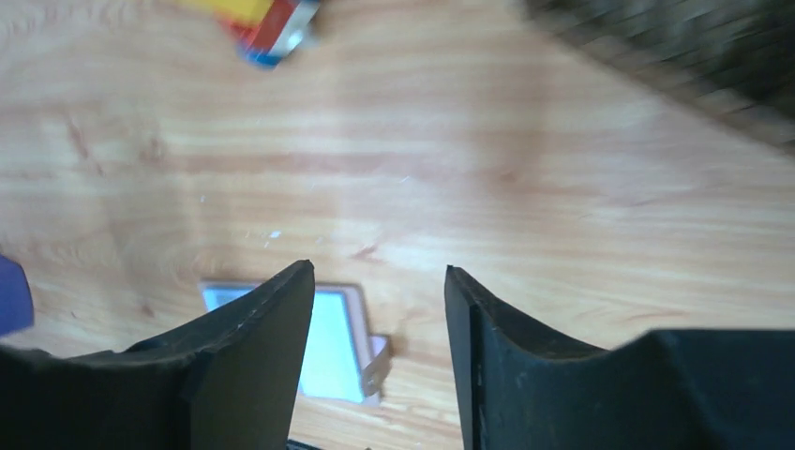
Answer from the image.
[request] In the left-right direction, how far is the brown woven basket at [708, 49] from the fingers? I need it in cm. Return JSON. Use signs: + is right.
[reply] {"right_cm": 14.3}
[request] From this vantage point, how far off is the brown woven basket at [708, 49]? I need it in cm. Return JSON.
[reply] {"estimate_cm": 17.4}
